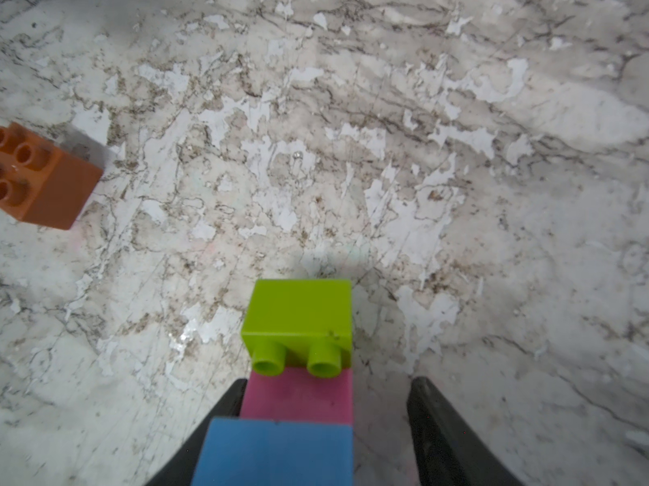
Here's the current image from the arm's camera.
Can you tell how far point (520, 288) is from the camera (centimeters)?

~10.4 centimeters

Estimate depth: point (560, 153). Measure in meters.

~0.110 meters

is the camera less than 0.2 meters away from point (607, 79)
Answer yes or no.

Yes

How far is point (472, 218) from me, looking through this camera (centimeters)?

~11.0 centimeters

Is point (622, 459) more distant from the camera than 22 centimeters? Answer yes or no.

No

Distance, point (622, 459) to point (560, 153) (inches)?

~4.1 inches

